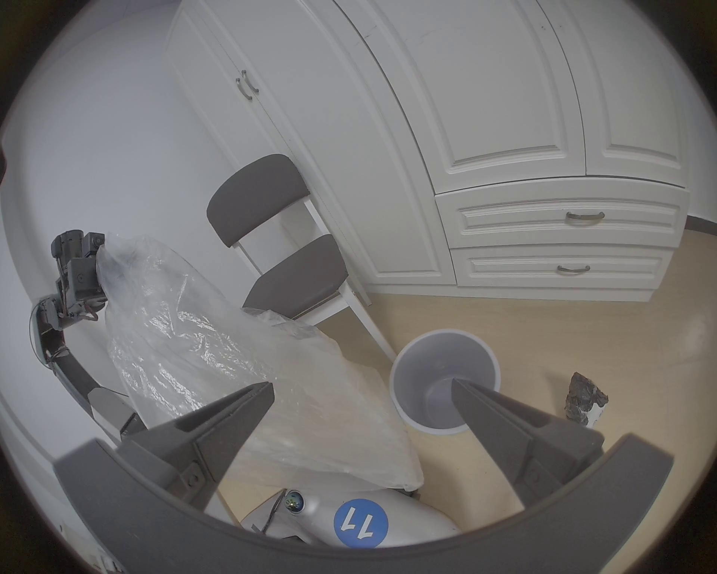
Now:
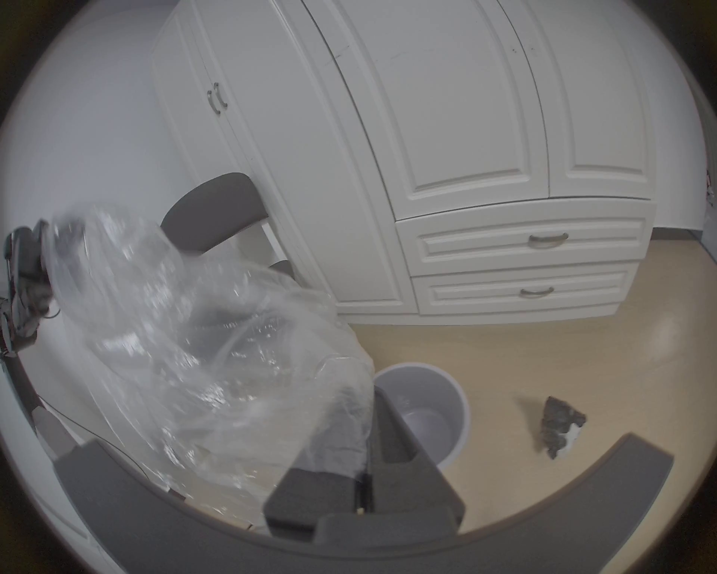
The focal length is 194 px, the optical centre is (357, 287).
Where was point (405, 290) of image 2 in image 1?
[444, 261]
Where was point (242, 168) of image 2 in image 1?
[280, 150]
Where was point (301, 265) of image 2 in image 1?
[343, 239]
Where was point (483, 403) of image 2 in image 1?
[513, 374]
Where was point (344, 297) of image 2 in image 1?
[384, 268]
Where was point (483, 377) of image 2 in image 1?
[515, 350]
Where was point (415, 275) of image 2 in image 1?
[453, 247]
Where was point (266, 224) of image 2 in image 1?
[308, 201]
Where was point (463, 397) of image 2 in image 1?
[494, 363]
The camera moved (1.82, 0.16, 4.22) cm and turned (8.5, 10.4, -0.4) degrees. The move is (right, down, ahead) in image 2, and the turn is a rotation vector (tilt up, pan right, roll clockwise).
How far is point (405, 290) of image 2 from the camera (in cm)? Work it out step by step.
Match in image 1: (444, 261)
Lens distortion: small
With the camera's turn undone = (444, 261) rotated by (-8.5, -10.4, 0.4) degrees = (404, 291)
Disparity in x = 404 - 405 = -1 px, too small to triangulate
Estimated depth ≈ 65.7 cm
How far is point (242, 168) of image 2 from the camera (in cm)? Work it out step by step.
Match in image 1: (280, 150)
Lens distortion: too large to triangulate
Estimated depth ≈ 54.7 cm
